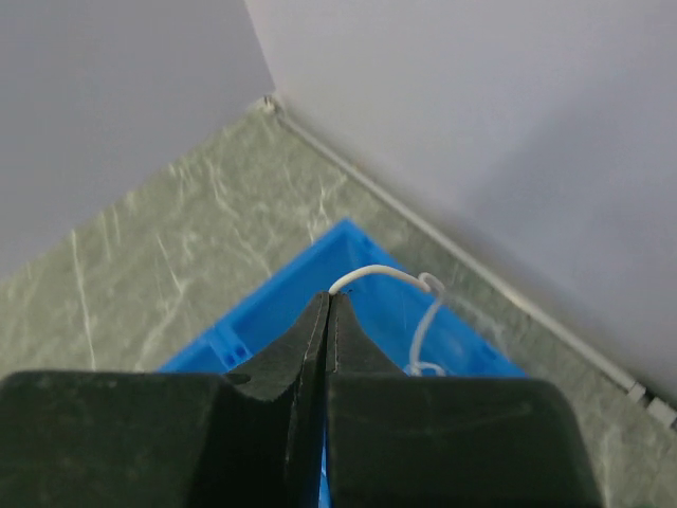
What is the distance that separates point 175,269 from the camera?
20.47 inches

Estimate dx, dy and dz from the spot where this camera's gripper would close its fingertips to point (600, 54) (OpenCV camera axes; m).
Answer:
(0.157, -0.137, 0.097)

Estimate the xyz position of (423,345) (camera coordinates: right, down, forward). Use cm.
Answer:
(7.5, 9.1, 40.7)

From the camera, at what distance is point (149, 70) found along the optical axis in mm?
521

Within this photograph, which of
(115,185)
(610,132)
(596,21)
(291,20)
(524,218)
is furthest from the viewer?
(115,185)

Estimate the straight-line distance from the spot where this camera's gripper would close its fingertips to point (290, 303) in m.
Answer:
0.24

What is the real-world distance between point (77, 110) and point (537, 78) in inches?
19.83

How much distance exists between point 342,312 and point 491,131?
0.29 m

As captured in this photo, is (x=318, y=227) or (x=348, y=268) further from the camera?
(x=318, y=227)

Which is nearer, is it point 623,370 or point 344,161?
point 623,370

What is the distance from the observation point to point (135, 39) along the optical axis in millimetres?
489

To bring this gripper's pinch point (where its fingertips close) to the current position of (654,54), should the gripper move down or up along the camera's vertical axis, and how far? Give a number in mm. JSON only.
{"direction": "up", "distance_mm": 126}

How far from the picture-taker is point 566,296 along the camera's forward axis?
432 mm

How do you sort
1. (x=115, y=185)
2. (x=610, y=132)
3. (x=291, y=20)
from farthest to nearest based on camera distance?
(x=115, y=185) → (x=291, y=20) → (x=610, y=132)

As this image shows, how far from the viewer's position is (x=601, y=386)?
15.12 inches

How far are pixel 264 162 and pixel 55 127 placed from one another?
25.2 centimetres

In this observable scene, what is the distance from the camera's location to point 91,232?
0.57 meters

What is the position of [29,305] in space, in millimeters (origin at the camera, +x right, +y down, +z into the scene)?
(-405, 68, 524)

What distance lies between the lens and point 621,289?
36.3 cm

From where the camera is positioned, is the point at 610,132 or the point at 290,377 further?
the point at 610,132

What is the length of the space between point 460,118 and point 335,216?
0.670 feet

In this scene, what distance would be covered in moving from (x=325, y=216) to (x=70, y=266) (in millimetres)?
345

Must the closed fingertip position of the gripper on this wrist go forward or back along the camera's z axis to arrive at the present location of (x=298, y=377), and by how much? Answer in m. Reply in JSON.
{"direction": "back", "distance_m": 0.072}

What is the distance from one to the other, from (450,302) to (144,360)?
0.34 m

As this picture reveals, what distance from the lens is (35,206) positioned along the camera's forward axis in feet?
1.73

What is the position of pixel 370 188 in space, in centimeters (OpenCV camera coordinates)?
(3.2, -8.3, 54.7)

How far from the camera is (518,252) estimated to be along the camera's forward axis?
0.45m
